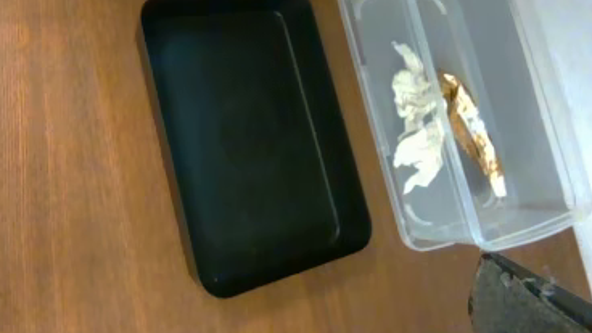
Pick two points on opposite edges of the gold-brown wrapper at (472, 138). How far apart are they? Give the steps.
True span ~ 15.1 cm
Edge pixels: (446, 72), (494, 193)
Span in pixels = sqrt((494 - 446)**2 + (193 - 72)**2) = 130 px
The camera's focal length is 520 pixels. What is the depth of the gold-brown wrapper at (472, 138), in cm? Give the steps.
Depth = focal length * true span / span in pixels = 520 * 15.1 / 130 = 60.4 cm
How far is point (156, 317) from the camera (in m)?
0.44
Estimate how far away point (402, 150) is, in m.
0.57
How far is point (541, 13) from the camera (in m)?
0.71
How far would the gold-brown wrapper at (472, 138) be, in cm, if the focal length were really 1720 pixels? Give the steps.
Depth = focal length * true span / span in pixels = 1720 * 15.1 / 130 = 199.8 cm
